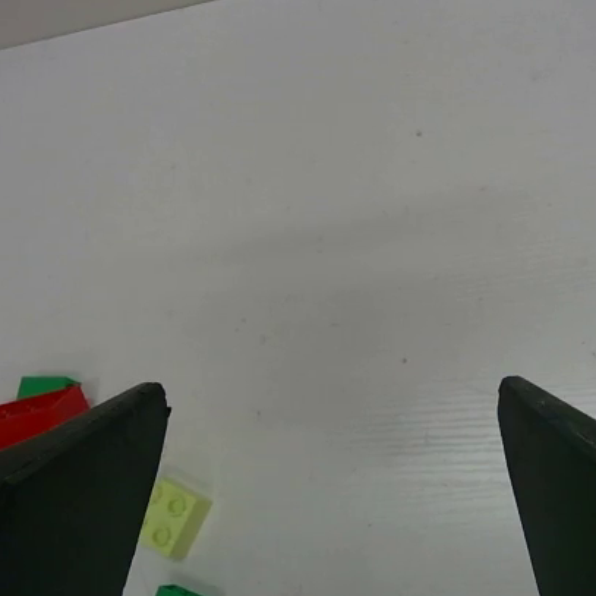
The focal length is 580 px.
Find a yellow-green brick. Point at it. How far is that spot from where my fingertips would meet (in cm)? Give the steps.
Where the fingertips would meet: pixel (331, 392), depth ≈ 14.9 cm
Yellow-green brick: pixel (177, 511), depth ≈ 29.6 cm
Ahead = object depth - fingertip depth = 29.6 - 14.9 = 14.7 cm
Right of the fingertips ≈ -8.4 cm
Down from the fingertips ≈ 8.0 cm
Total distance = sqrt(ahead^2 + right^2 + down^2) = sqrt(14.7^2 + (-8.4)^2 + 8.0^2) = 18.7 cm
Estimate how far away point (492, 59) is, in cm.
38.6
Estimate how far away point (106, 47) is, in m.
0.475
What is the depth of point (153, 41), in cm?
46.5
